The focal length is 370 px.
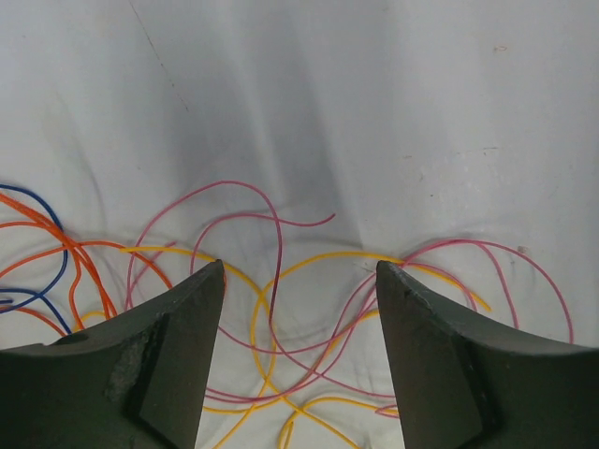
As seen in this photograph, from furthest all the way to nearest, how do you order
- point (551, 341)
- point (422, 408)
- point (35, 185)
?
point (35, 185), point (422, 408), point (551, 341)

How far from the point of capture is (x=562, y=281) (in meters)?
0.167

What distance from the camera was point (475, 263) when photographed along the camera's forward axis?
16.8 centimetres

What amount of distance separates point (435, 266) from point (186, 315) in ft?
0.382

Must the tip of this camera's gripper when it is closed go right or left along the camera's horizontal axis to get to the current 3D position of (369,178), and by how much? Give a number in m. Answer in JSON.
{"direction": "right", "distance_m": 0.031}

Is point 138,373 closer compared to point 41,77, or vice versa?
point 138,373

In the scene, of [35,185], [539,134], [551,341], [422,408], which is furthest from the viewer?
[35,185]

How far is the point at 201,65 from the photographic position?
157 mm

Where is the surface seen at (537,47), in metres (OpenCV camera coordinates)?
(0.094, -0.072, 0.145)

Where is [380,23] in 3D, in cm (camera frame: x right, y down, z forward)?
(3.2, -8.3, 14.8)

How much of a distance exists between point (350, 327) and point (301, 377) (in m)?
0.039

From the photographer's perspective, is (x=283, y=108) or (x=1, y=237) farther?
(x=1, y=237)

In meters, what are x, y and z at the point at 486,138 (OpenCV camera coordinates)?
(0.078, -0.038, 0.155)

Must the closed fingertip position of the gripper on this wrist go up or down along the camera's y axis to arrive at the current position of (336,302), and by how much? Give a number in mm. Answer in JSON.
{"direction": "down", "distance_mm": 19}

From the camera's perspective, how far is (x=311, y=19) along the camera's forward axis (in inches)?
5.88

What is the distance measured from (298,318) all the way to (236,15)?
14.0cm

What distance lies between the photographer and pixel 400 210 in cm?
16.5

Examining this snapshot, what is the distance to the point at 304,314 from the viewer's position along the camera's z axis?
182 millimetres

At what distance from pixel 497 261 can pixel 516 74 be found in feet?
0.265

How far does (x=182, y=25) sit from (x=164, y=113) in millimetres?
38

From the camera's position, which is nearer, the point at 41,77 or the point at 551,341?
the point at 551,341

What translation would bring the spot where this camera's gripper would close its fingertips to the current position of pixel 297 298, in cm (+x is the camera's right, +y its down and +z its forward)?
(-0.1, 1.7, 3.0)

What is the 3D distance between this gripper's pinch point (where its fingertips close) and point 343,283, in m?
0.035

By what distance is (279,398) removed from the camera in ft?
0.638

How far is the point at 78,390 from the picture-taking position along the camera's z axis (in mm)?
54

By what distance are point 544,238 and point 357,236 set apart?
84 millimetres

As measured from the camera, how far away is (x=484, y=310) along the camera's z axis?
6.82 inches
